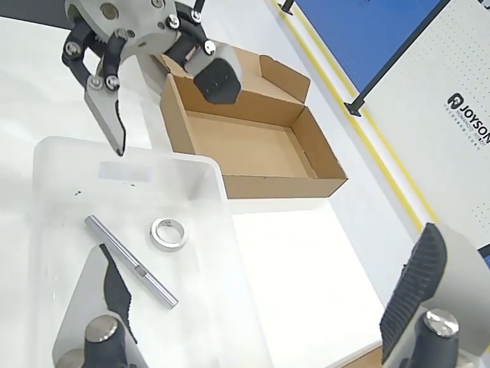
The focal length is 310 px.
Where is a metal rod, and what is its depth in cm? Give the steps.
Location: (91, 222)
Edge pixels: (86, 217), (174, 306)
Size in the image = √((174 − 86)² + (306 − 217)²) = 125 px
Real size ≈ 14.6 cm
Depth = focal length × real size ÷ size in the image = 310 × 14.6 ÷ 125 = 36.2 cm
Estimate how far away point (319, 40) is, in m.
2.349
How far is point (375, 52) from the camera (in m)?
2.035
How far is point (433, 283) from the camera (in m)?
0.082
